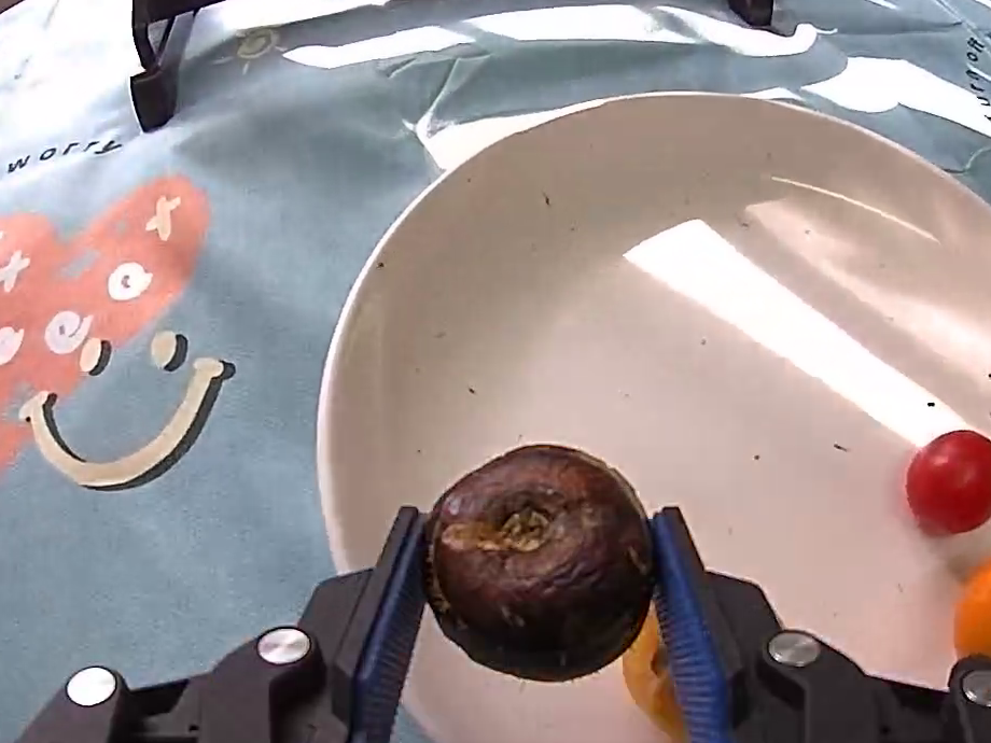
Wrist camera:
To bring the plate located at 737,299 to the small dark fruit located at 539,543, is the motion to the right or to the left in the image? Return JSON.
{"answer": "left"}
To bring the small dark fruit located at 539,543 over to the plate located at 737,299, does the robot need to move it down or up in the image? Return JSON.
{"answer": "up"}
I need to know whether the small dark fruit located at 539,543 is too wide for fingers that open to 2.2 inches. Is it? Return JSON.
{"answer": false}
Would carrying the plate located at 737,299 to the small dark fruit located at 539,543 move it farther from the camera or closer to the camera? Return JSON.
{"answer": "closer"}
